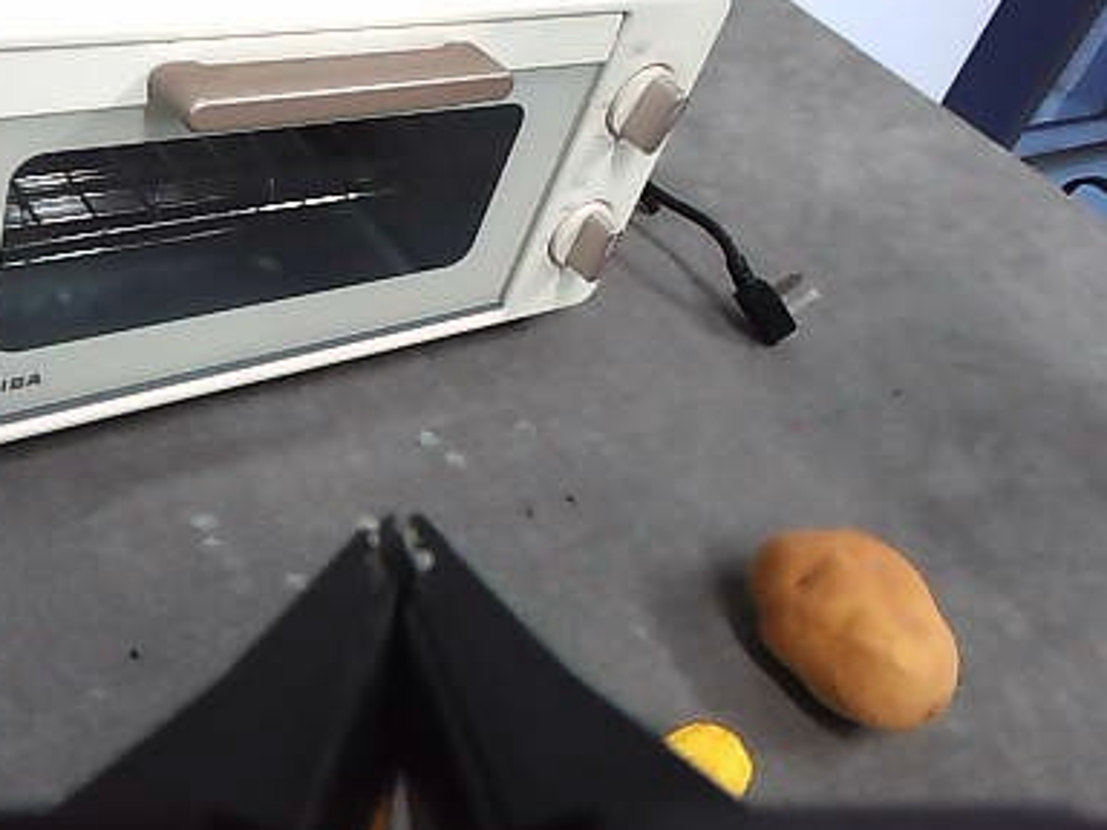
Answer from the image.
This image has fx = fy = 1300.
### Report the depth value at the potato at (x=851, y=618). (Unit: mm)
Maybe 513mm.

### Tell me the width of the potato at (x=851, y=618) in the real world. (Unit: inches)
Around 2.5in across.

